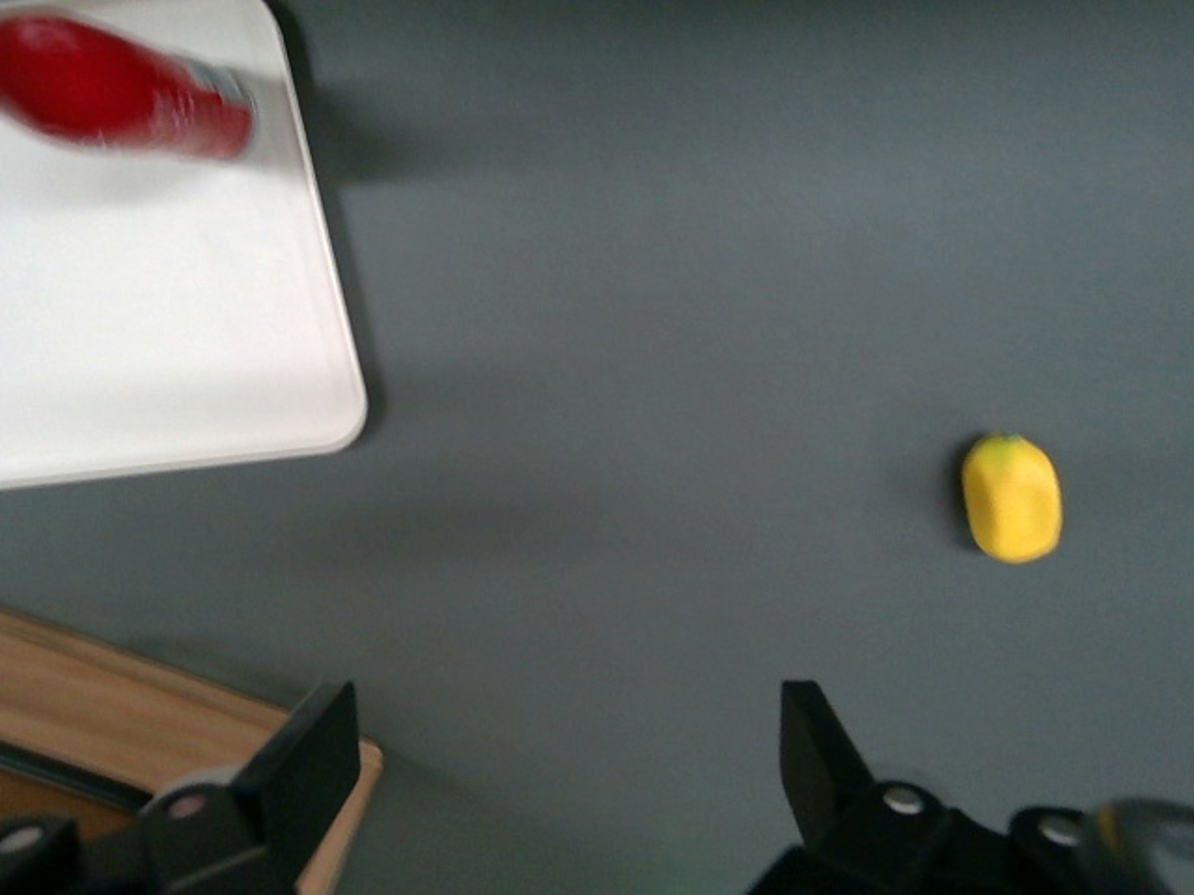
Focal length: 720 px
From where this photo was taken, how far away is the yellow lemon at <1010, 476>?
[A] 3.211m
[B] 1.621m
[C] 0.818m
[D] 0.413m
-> D
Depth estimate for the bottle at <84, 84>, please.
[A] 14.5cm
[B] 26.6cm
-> B
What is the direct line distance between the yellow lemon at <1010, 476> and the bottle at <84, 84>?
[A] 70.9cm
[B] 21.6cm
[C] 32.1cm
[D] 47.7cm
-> D
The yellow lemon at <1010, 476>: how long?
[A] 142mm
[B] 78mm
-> B
